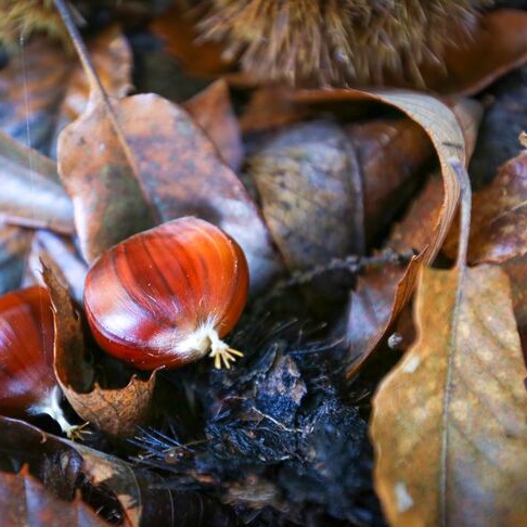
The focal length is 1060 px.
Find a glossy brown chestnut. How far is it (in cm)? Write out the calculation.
Pixel: (167, 295)
Edge pixels: (91, 325), (245, 265)
Apparent size = √((245 - 91)² + (325 - 265)²) = 165 px
True size ≈ 3.0 cm
Depth = focal length × true size / apparent size = 1060 × 3.0 / 165 = 19.3 cm
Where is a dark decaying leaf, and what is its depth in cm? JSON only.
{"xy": [102, 471], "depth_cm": 18.7}
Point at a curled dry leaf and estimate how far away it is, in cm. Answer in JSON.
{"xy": [460, 435], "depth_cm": 17.9}
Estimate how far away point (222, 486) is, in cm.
18.6
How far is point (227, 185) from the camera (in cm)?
21.8
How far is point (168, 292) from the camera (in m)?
0.19
